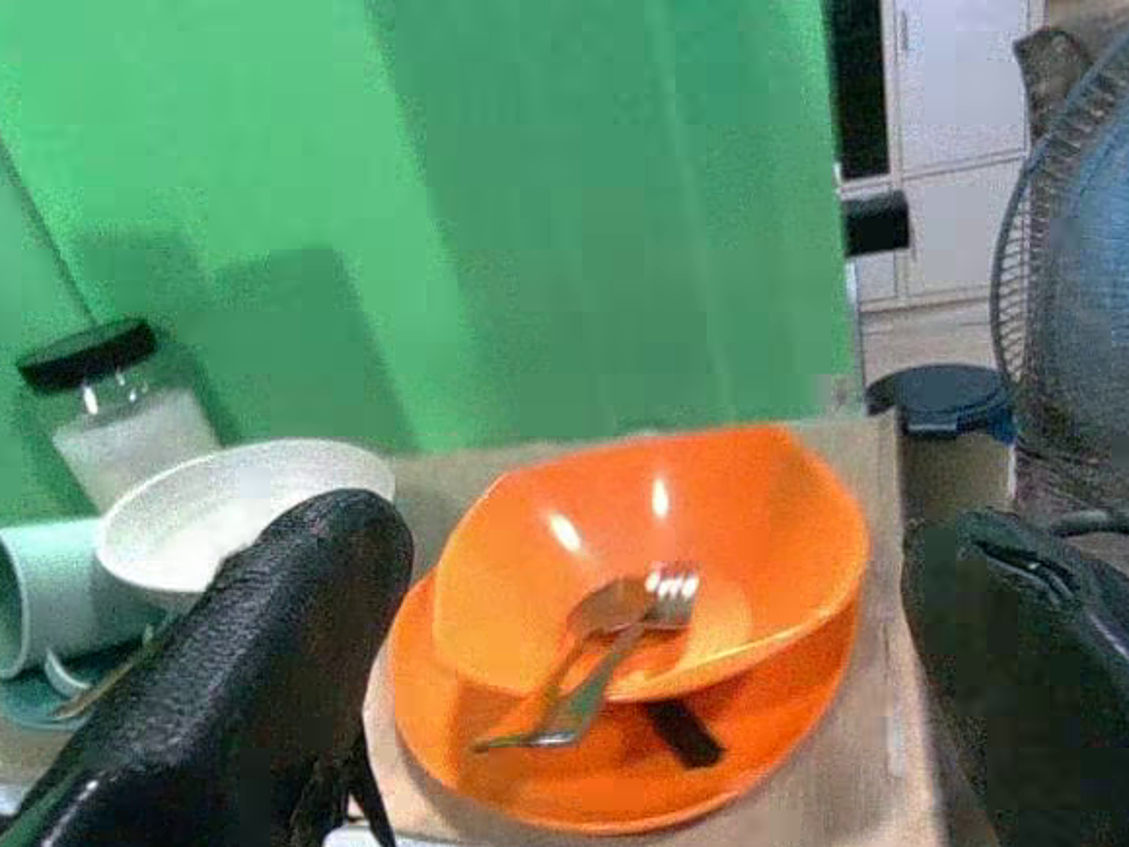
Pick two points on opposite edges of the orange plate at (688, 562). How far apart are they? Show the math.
Actual size ~ 17.8 cm
Edges: (434, 599), (866, 537)
Size in pixels = sqrt((866 - 434)**2 + (599 - 537)**2) = 436 px
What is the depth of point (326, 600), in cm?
7.7
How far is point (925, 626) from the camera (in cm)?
9.6
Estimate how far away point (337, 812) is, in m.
0.08
